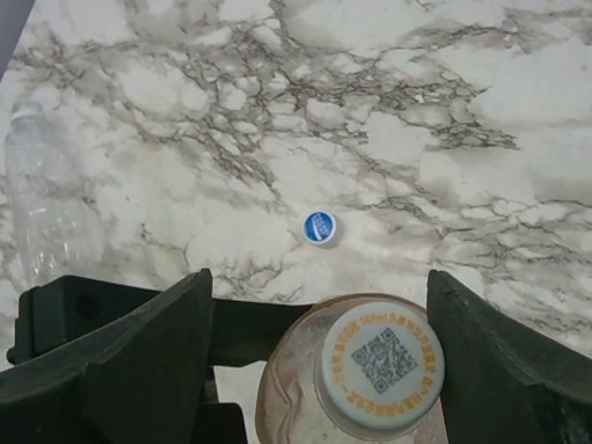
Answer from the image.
Q1. With fake shallow focus locked on the nearest part of the scene, which of the blue cap seen at [321, 226] or the pale cap seen at [382, 366] would look softer?
A1. the blue cap

Q2. Would a depth camera at this viewpoint give the blue cap seen at [321, 226] a greater depth reading than the pale cap seen at [382, 366]?
A2. yes

Q3. In a NumPy image array indexed as img[row, col] with row 0 at the top, is the row index of the blue cap seen at [321, 226] larger than that of the pale cap seen at [382, 366]?
A3. no

